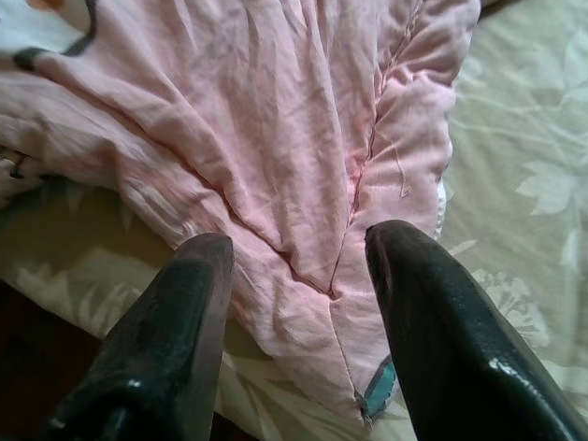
delta depth point [261, 401] vs point [178, 299]? Roughly is fine.
=> 0.14 meters
Report the depth value at point [397, 161]. Roughly is fine.
=> 0.20 meters
Give me the range from the camera to point [212, 119]. Roughly is fine.
=> 0.20 meters
camera to point [90, 188] distance pls
Roughly is fine.
=> 0.23 meters
Point [402, 80] closer than 0.3 meters to the lens?
=> yes
need distance point [178, 299] to point [402, 80]
Roughly is fine.
=> 0.20 meters
At what distance from the camera does point [552, 234] appear? Roughly is fine.
=> 0.21 meters
